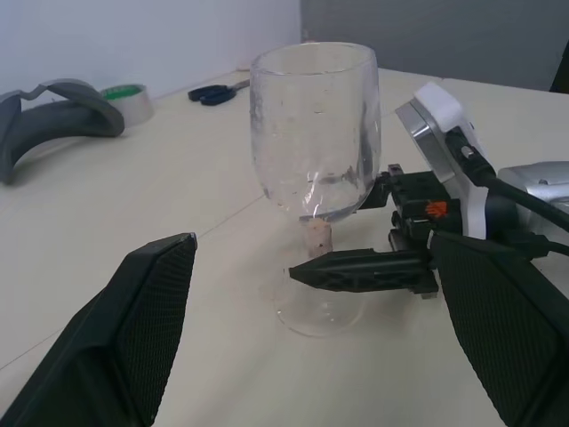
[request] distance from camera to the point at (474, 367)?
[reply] 8.0 cm
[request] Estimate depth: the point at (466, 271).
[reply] 8.3 cm
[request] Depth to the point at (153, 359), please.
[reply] 7.0 cm
